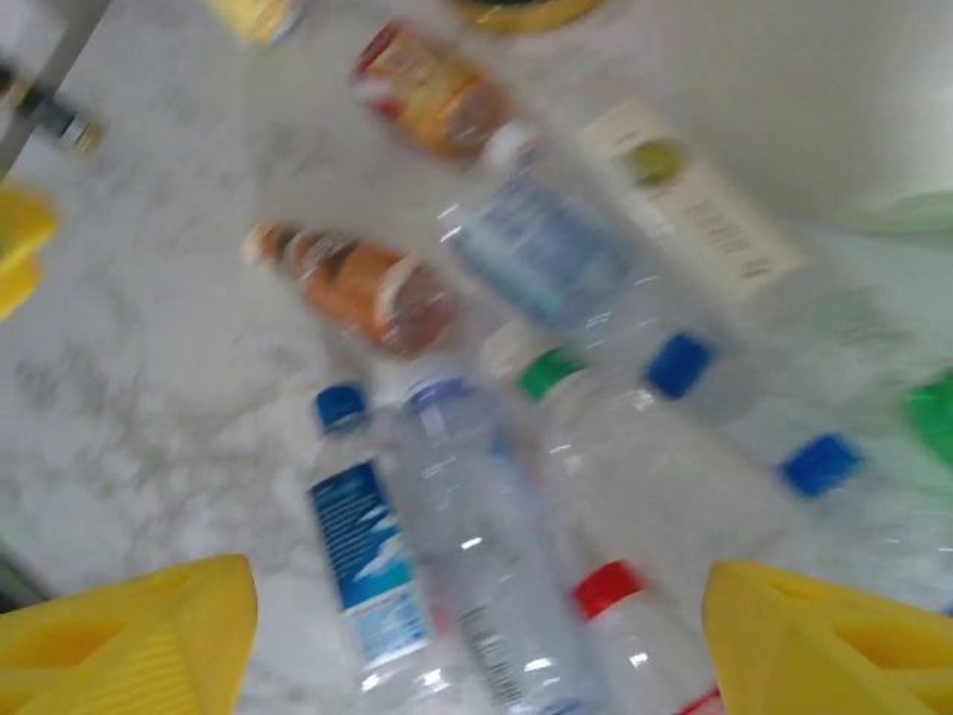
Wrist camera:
If a laser pointer's dot moved from the bottle located at x=373, y=289 to the red cap located at x=611, y=584 on a screen displaying this picture, would it travel right or left?
=> Right
In a Cartesian frame with y pointing up over the image, would subtracting the y of the bottle located at x=373, y=289 from the y of the red cap located at x=611, y=584 give a negative or positive number?
=> Negative
Would pulling the bottle located at x=373, y=289 toward the red cap located at x=611, y=584 mean dragging it to the right in the image?
=> Yes
Which of the red cap located at x=611, y=584 or the bottle located at x=373, y=289 would a wiper moving upward from the image's bottom border reach sooner?
=> The red cap
